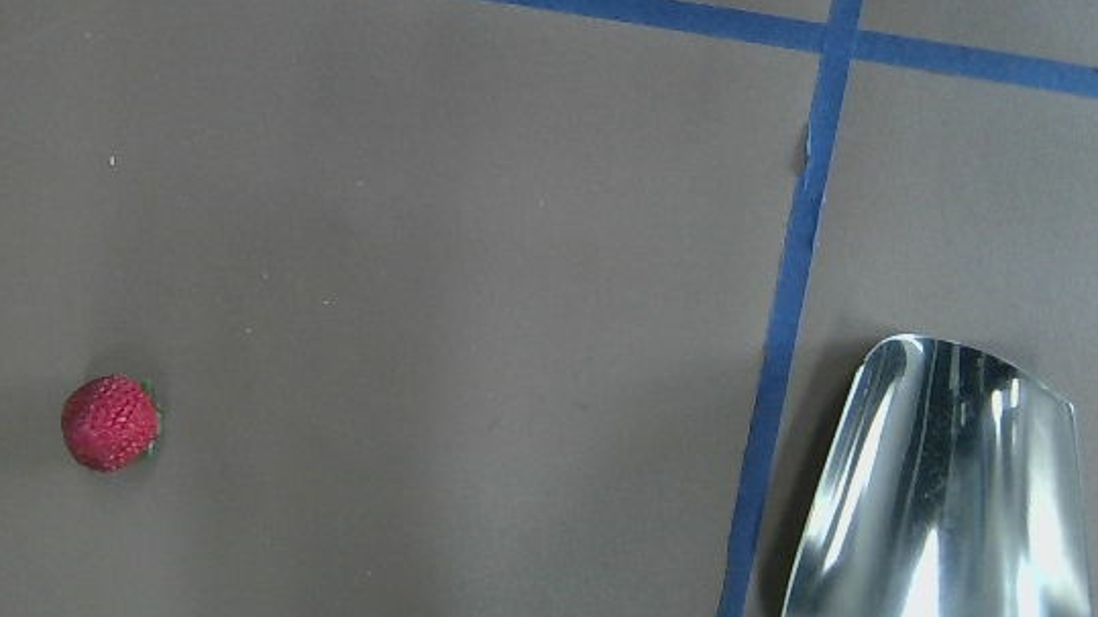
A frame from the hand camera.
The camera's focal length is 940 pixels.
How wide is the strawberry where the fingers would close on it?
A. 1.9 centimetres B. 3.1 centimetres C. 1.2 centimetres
B.
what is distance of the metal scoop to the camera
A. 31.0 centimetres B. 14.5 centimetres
A.
